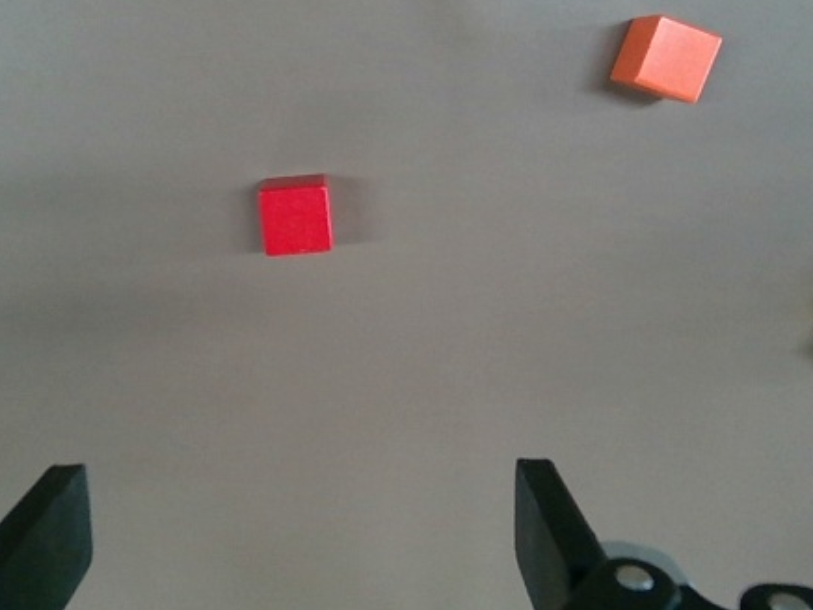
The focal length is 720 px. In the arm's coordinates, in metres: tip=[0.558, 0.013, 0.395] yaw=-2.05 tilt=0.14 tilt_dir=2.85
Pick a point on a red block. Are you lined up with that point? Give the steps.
Red block: pixel (294, 203)
Where the gripper would land: (324, 169)
Gap right in the picture ≈ -0.022 m
Gap up in the picture ≈ -0.017 m
Picture right, in the arm's axes = (cos(yaw), sin(yaw)) = (cos(-2.05), sin(-2.05)) = (-0.461, -0.887)
Picture up, in the arm's axes = (-sin(yaw), cos(yaw)) = (0.887, -0.461)
Move = gap right × picture right + gap up × picture up = -0.022 × (-0.461, -0.887) + (-0.017) × (0.887, -0.461) = (-0.005, 0.027) m
New position = tip + move = (0.558, 0.013) + (-0.005, 0.027) = (0.553, 0.040) m
Length of the move = √((-0.005)² + 0.027²) = 0.027 m
Lined up (within 0.02 m)? 0.027 ≥ 0.02, so no
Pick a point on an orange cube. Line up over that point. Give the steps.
Orange cube: pixel (666, 56)
Where the gripper would land: (324, 169)
Gap right in the picture ≈ 0.241 m
Gap up in the picture ≈ 0.080 m
Picture right, in the arm's axes = (cos(yaw), sin(yaw)) = (cos(-2.05), sin(-2.05)) = (-0.461, -0.887)
Picture up, in the arm's axes = (-sin(yaw), cos(yaw)) = (0.887, -0.461)
Move = gap right × picture right + gap up × picture up = 0.241 × (-0.461, -0.887) + 0.080 × (0.887, -0.461) = (-0.040, -0.251) m
New position = tip + move = (0.558, 0.013) + (-0.040, -0.251) = (0.518, -0.238) m
Length of the move = √((-0.040)² + (-0.251)²) = 0.254 m
Lined up before moving (within 0.02 m)? 0.254 ≥ 0.02, so no
